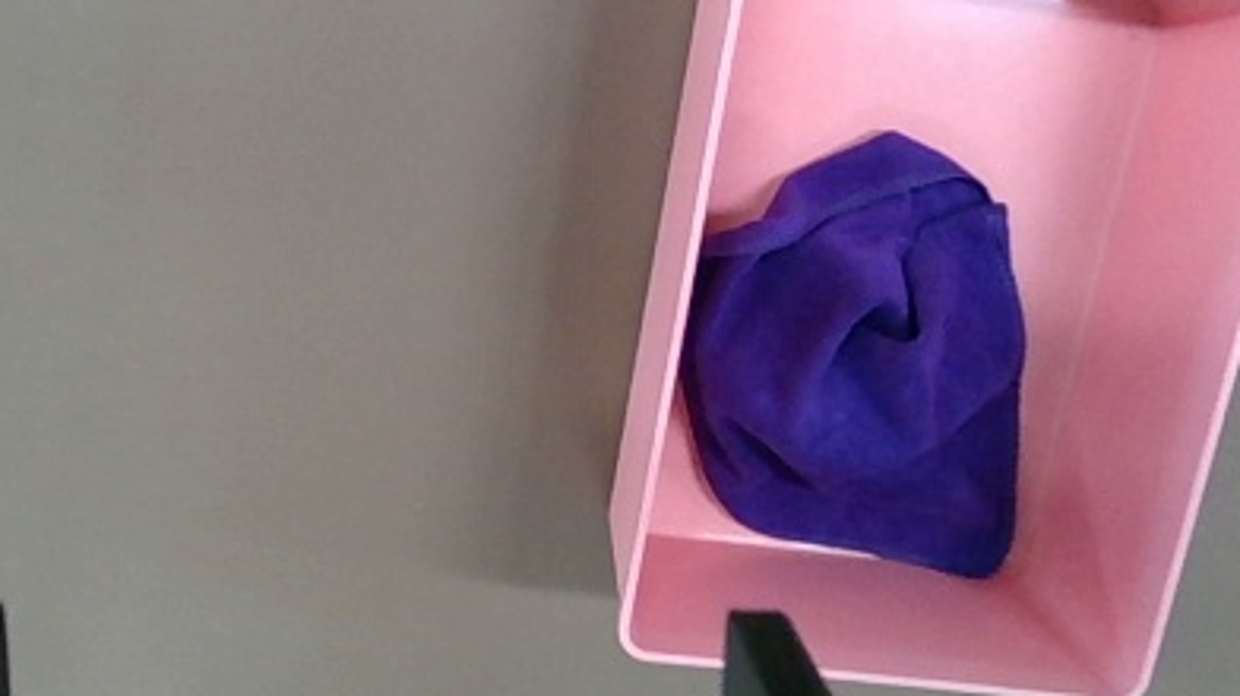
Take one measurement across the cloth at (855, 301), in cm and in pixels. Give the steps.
Real size ≈ 20.6 cm
Edges: (842, 544), (864, 143)
Size in the image = √((864 − 842)² + (544 − 143)²) = 402 px
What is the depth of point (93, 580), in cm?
62.6
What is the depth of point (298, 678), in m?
0.641
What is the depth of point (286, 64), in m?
0.572
